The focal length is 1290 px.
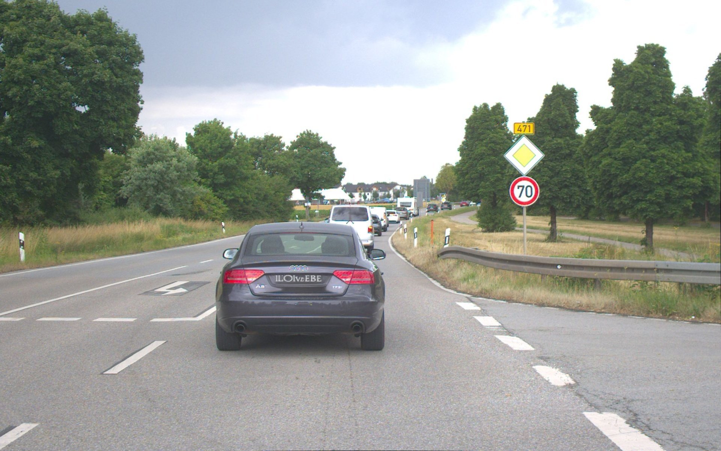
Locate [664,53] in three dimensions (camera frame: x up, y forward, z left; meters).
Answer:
(8.29, 64.10, -15.28)

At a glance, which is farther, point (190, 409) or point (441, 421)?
point (190, 409)

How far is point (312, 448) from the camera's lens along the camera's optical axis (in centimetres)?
834

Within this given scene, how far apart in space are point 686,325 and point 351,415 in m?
8.90

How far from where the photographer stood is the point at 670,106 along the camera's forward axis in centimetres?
6293

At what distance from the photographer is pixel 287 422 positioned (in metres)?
9.24

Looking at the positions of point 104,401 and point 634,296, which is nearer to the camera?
point 104,401

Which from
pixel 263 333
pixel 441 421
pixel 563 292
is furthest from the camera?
pixel 563 292

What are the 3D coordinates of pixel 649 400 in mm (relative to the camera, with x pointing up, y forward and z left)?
(-1450, 10491, -2374)

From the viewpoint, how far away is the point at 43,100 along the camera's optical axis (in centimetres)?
4858

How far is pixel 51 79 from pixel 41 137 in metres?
2.34

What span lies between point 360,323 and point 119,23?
4221cm

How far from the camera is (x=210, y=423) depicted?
30.4 feet

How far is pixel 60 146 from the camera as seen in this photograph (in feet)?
166

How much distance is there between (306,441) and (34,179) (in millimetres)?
43125

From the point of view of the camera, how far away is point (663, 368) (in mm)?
12536

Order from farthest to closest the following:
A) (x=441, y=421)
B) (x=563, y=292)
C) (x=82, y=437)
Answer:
(x=563, y=292) → (x=441, y=421) → (x=82, y=437)

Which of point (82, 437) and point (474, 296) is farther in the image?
point (474, 296)

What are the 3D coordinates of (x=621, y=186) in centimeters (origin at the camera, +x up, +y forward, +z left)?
(171, 6374, -1306)

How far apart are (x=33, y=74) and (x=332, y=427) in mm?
41691

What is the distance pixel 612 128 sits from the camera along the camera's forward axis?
64081 millimetres

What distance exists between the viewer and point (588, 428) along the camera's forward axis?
9.15 meters

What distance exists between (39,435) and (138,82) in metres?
44.3
